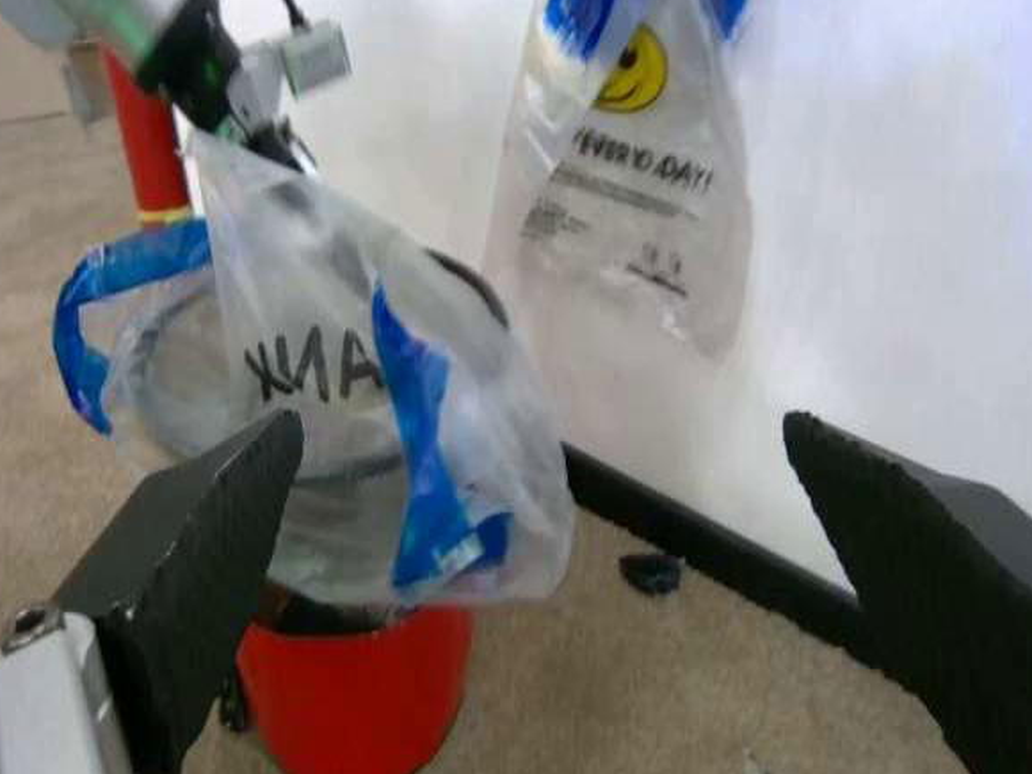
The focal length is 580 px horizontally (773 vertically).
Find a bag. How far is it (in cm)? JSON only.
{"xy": [298, 305], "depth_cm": 28.0}
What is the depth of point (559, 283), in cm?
60.1
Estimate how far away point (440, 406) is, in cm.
24.8
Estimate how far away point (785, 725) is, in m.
0.49
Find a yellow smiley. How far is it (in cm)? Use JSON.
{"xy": [637, 79], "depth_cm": 48.3}
